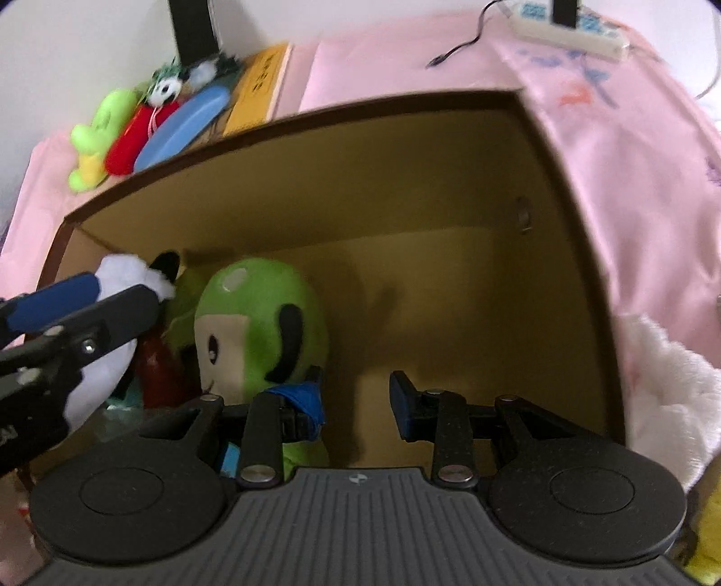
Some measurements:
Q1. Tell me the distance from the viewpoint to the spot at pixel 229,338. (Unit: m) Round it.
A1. 0.14 metres from the camera.

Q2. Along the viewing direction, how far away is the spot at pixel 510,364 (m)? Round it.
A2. I'd estimate 0.18 metres.

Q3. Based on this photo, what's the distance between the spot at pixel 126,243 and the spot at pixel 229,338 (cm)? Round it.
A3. Best guess: 17 centimetres.

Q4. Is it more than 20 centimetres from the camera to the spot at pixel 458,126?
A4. no

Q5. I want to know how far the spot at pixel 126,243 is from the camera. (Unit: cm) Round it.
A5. It's roughly 23 centimetres from the lens.

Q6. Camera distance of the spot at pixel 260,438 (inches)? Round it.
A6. 3 inches, roughly.

